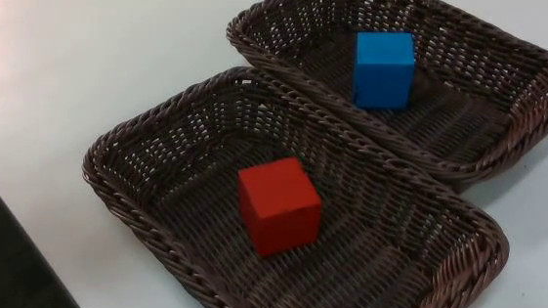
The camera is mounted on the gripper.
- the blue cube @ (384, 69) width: 2.0 inches
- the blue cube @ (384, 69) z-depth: 20.9 inches
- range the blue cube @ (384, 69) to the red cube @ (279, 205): 7.4 inches
